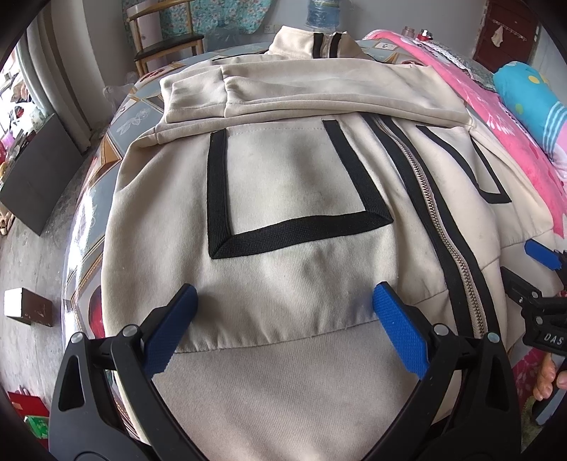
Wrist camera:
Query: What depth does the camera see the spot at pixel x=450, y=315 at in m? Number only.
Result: 0.099
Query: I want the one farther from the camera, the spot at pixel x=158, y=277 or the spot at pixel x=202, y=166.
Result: spot at pixel x=202, y=166
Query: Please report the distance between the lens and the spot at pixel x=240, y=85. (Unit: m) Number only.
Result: 0.202
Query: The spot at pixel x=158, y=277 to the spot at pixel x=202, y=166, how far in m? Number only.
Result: 0.092
